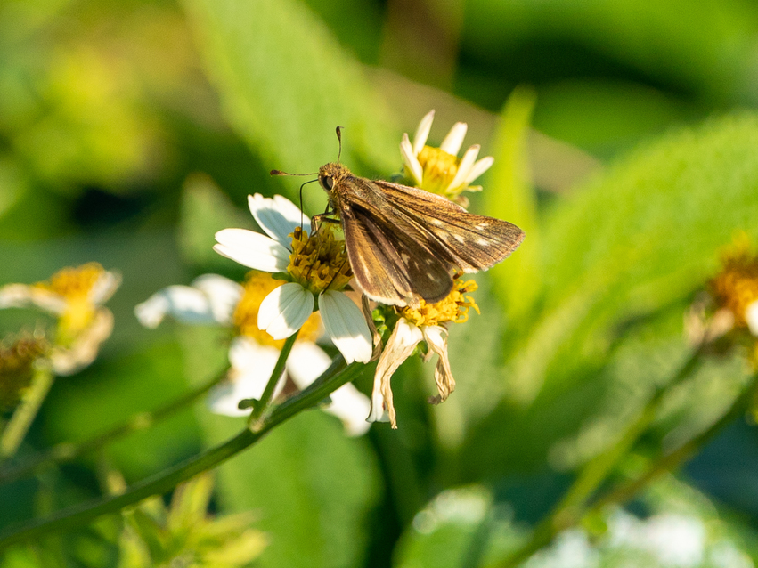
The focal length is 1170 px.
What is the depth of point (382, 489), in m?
0.14
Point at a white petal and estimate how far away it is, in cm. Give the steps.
Location: (340, 398)
Opposite edges: (293, 346), (368, 430)
Size in pixels = sqrt((368 - 293)**2 + (430 - 346)**2) = 113 px
Real size ~ 1.1 cm
Distance = focal length * real size / size in pixels = 1170 * 1.1 / 113 = 11.4 cm
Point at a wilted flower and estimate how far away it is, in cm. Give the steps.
Location: (252, 343)
Opposite edges: (166, 288), (369, 425)
Size in pixels = sqrt((369 - 166)**2 + (425 - 288)**2) = 245 px
Real size ~ 2.5 cm
Distance = focal length * real size / size in pixels = 1170 * 2.5 / 245 = 11.9 cm
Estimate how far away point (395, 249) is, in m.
0.10
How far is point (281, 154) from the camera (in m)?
0.12
